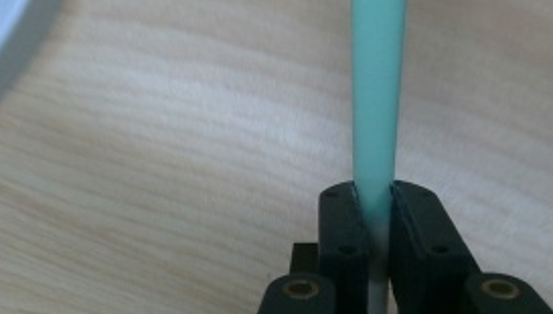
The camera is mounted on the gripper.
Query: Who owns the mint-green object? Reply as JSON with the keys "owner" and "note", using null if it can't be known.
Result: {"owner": null, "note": "I can't tell who owns it from the photo."}
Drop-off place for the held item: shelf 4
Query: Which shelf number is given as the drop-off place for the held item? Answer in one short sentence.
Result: The drop-off place is shelf 4.
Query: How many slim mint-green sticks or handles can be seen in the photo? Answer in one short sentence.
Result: There is one slim mint-green stick or handle.
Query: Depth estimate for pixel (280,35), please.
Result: 14.9cm
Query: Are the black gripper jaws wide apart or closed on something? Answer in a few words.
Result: Closed on something.
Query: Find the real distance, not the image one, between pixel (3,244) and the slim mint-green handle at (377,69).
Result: 13.8cm
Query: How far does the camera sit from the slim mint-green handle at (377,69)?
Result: 8.3cm
